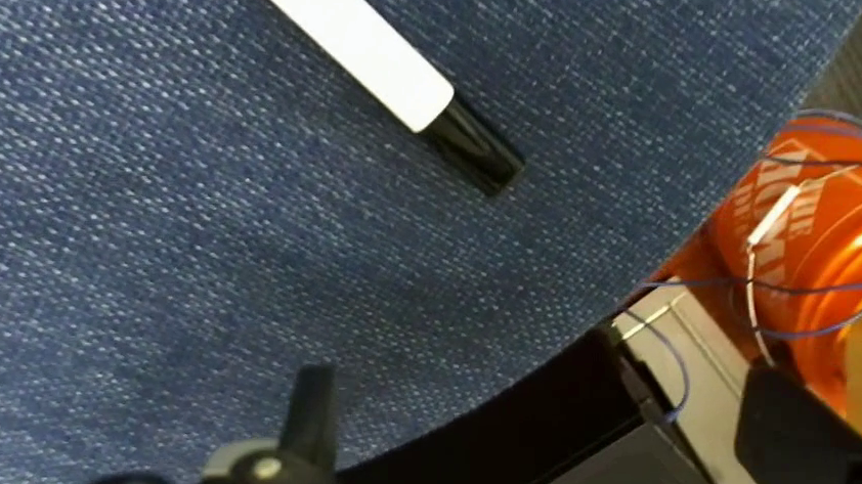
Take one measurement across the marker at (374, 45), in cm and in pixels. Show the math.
True size ~ 1.7 cm
Edges: (350, 72), (392, 27)
Size in pixels = sqrt((392 - 350)**2 + (72 - 27)**2) = 62 px
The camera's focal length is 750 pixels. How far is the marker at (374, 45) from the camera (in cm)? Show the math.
Depth = focal length * true size / size in pixels = 750 * 1.7 / 62 = 20.6 cm
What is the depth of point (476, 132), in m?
0.241
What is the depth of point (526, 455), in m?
0.808
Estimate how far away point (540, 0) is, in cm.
22.8
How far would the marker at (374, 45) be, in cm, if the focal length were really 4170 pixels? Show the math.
Depth = focal length * true size / size in pixels = 4170 * 1.7 / 62 = 114.3 cm
